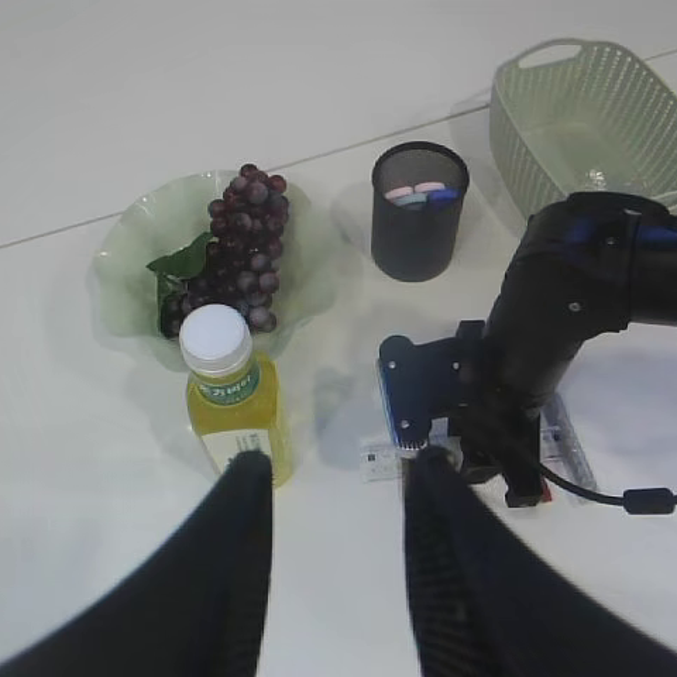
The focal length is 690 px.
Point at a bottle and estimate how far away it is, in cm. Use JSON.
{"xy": [229, 402], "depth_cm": 43.3}
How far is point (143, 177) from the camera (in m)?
0.747
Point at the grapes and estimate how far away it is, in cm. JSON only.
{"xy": [239, 247], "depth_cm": 59.6}
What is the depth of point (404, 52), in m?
0.838
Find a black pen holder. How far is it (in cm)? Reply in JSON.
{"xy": [422, 210], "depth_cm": 56.9}
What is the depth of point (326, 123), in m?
0.780
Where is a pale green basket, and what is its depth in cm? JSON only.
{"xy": [607, 122], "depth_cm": 73.6}
